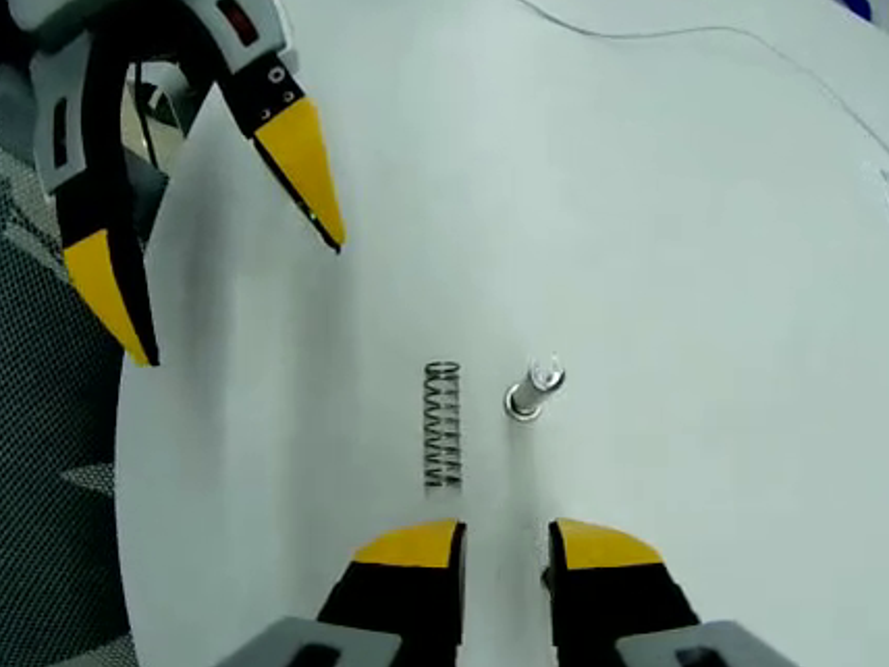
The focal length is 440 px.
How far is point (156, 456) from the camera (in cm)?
15.8
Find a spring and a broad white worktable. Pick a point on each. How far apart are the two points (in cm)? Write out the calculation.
Spring: pixel (443, 437), depth ≈ 18.0 cm
Broad white worktable: pixel (659, 212), depth ≈ 23.3 cm
Difference across the image ≈ 15.7 cm
Depth difference = 23.3 − 18.0 = 5.3 cm
Straight-line distance = √(difference across the image² + depth difference²) = √(15.7² + 5.3²) = 16.6 cm
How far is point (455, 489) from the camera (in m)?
0.173
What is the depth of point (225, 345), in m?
0.182
